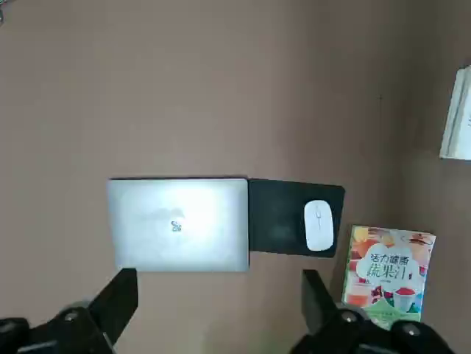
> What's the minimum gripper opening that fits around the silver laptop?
20.8cm.
